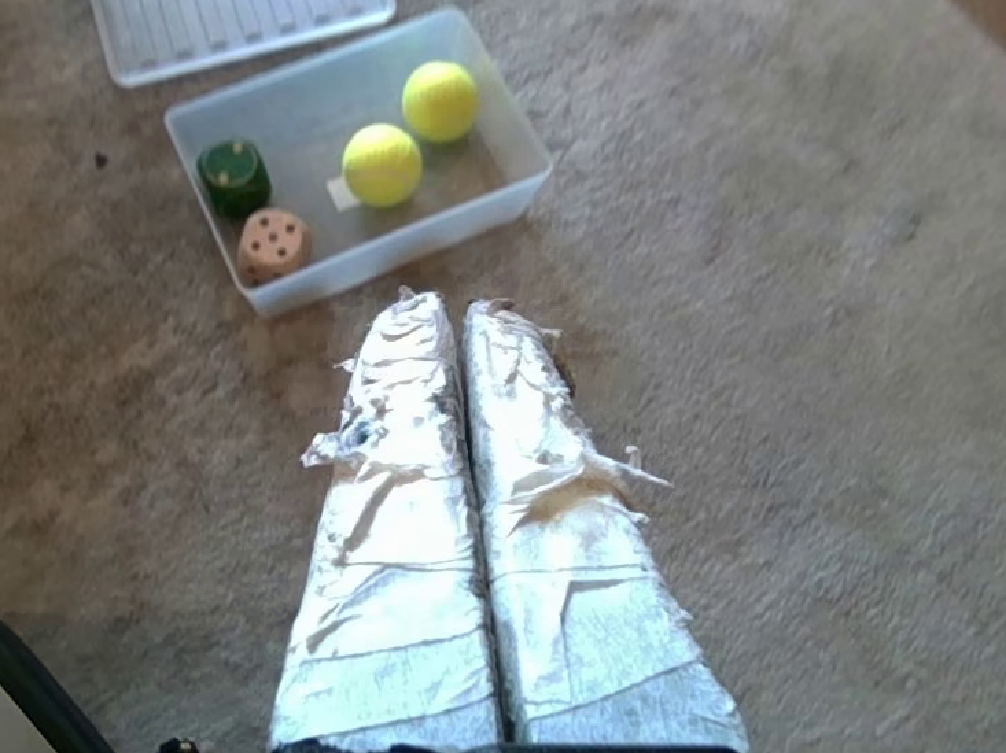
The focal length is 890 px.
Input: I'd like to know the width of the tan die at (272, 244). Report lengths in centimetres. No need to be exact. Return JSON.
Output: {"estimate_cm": 6}
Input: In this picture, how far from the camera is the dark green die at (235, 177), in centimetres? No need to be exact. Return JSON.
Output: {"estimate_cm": 71}
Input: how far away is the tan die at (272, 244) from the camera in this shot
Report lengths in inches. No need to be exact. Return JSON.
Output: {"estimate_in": 27}
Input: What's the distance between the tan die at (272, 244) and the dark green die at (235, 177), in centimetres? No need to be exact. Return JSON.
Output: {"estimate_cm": 7}
